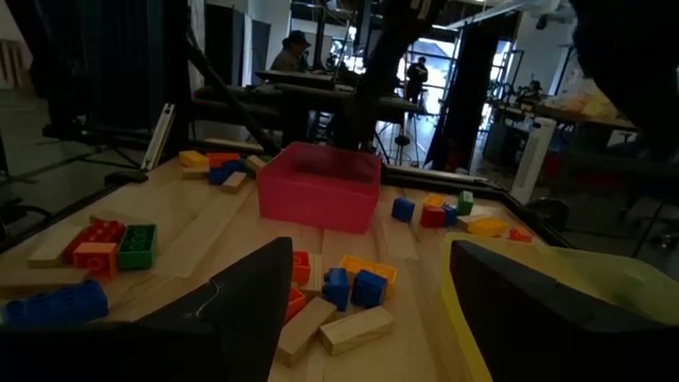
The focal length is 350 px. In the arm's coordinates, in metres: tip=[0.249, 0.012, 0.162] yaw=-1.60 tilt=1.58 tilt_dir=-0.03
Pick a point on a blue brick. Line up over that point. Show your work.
Blue brick: at (368, 292)
Going straight down, the gripper lands: below the picture
Offset right in the picture ≈ 0.036 m
Offset up in the picture ≈ 0.202 m
Picture right, in the arm's axes = (cos(yaw), sin(yaw)) = (cos(-1.60), sin(-1.60)) = (-0.029, -1.000)
Picture up, in the arm's axes = (-sin(yaw), cos(yaw)) = (1.000, -0.029)
Move = offset right · picture right + offset up · picture up = 0.036 · (-0.029, -1.000) + 0.202 · (1.000, -0.029) = (0.201, -0.042) m
Goal = tip + move = (0.249, 0.012) + (0.201, -0.042) = (0.450, -0.030) m
Distance to move = √(0.201² + (-0.042)²) = 0.205 m
Lined up already (within 0.02 m)? 0.205 ≥ 0.02, so no
